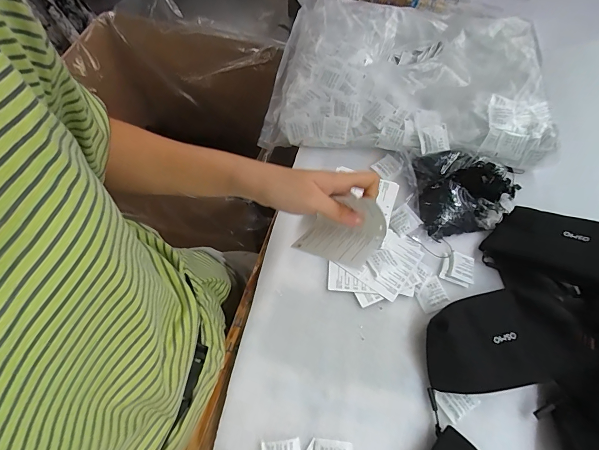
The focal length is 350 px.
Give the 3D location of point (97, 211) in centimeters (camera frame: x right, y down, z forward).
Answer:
(-13.1, -0.9, 23.0)

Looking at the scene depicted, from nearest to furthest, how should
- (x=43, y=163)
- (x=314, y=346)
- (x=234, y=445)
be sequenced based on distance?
(x=43, y=163), (x=234, y=445), (x=314, y=346)

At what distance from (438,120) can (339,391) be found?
0.41 m

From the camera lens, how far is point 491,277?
1.556 feet

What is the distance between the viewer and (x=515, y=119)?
0.52 meters

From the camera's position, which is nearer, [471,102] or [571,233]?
[571,233]

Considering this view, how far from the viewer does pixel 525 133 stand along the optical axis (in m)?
0.52

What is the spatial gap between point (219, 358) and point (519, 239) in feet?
1.37

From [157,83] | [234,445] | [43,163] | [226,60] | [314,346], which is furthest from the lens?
[157,83]

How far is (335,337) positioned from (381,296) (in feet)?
0.27

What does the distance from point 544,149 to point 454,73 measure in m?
0.19

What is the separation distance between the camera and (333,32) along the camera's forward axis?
57.7 centimetres

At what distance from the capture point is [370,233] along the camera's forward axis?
341 millimetres

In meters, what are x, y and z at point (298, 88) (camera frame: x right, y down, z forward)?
(-0.002, -0.227, 0.574)

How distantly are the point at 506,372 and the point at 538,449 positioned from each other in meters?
0.09

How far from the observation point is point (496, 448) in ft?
1.24

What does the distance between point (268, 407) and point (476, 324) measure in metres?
0.26

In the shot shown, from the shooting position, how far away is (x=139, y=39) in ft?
3.33

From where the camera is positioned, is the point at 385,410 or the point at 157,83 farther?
the point at 157,83

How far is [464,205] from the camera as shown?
49.3 cm

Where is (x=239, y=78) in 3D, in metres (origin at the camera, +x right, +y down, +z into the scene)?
(-0.170, -0.419, 0.997)

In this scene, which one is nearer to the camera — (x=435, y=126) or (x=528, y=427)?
(x=528, y=427)

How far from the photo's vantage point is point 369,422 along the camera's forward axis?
382mm
